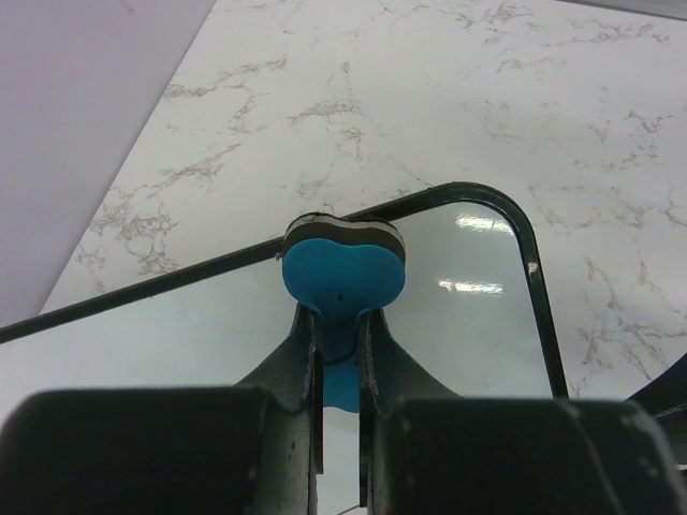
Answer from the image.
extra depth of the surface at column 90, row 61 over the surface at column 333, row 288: 275 mm
